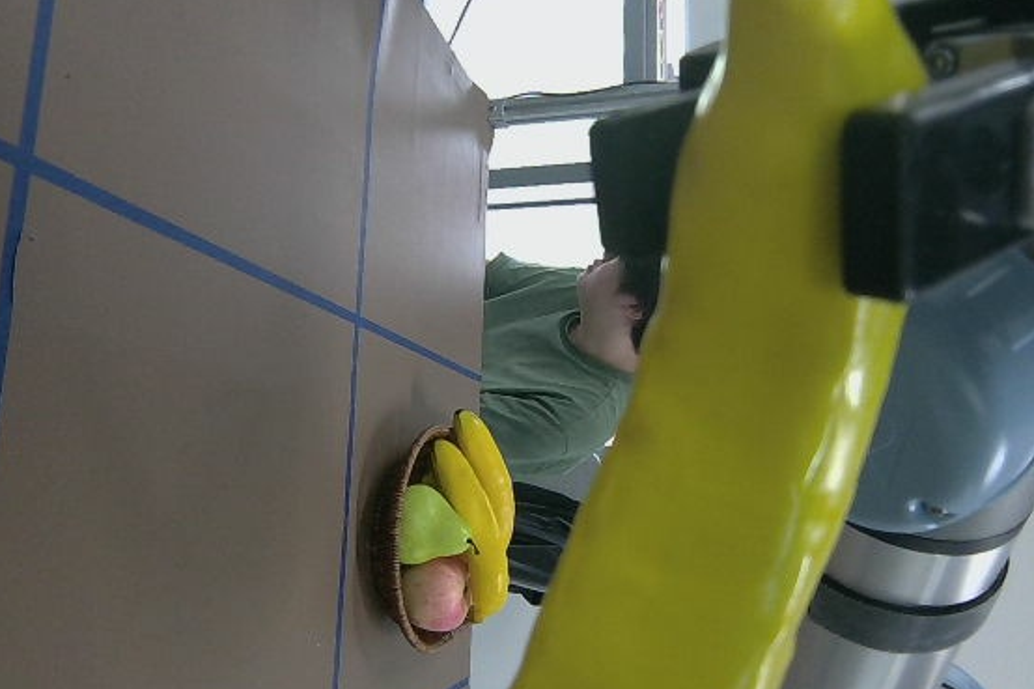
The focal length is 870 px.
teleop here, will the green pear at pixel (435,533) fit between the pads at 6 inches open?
yes
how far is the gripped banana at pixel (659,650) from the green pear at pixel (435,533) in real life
0.695 metres
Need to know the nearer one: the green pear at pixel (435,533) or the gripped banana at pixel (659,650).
the gripped banana
